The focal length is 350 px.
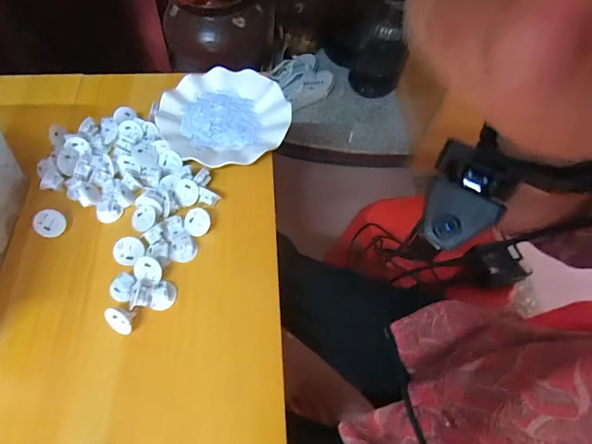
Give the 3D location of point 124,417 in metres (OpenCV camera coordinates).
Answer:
(-0.166, 0.189, 0.311)

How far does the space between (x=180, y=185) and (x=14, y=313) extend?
9.13 inches

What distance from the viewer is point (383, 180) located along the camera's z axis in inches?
44.72

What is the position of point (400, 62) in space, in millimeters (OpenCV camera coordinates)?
(297, -459, 1124)

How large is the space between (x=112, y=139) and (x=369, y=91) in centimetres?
98.2

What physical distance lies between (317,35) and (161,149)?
104.8 centimetres

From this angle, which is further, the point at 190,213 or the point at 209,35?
the point at 209,35

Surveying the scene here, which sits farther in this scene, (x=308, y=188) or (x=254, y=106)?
(x=308, y=188)

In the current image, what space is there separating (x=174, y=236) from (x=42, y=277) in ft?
0.508

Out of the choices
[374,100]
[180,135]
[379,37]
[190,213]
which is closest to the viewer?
[190,213]

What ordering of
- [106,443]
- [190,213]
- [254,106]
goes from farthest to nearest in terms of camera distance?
[254,106]
[190,213]
[106,443]

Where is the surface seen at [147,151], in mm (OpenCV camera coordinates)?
(-196, -93, 455)

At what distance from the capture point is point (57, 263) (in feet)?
1.250

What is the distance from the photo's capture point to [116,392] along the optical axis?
325 millimetres

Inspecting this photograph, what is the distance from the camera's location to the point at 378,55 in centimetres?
117.1

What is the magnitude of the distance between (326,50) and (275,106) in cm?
94.7

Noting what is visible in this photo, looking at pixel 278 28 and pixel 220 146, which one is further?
pixel 278 28

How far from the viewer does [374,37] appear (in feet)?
3.801

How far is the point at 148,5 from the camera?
1.152 m

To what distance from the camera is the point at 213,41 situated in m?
1.040

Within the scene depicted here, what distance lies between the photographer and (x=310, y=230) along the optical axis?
3.431ft

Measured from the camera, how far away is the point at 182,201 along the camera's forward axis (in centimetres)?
43.2

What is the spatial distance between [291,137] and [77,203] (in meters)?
0.787
